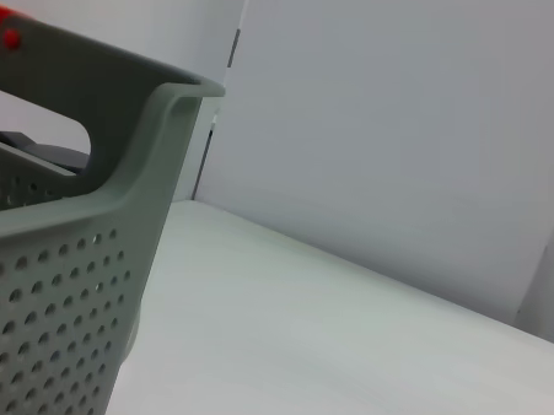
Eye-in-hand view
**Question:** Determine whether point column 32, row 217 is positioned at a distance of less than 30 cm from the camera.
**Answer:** yes

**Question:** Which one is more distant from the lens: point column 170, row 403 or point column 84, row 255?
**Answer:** Given point column 170, row 403 and point column 84, row 255, the farther one from the lens is point column 170, row 403.

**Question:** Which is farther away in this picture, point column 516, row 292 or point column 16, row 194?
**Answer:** Checking point column 516, row 292 against point column 16, row 194, the farther from the camera turns out to be point column 516, row 292.

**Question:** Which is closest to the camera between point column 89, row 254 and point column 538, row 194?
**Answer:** Comparing how far point column 89, row 254 and point column 538, row 194 are from the camera, the nearer is point column 89, row 254.

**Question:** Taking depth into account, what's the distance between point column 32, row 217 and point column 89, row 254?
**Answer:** A string stretched from point column 32, row 217 to point column 89, row 254 would measure 5 cm.

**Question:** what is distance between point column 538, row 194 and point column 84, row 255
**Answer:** The vector from point column 538, row 194 to point column 84, row 255 has a length of 66 cm.

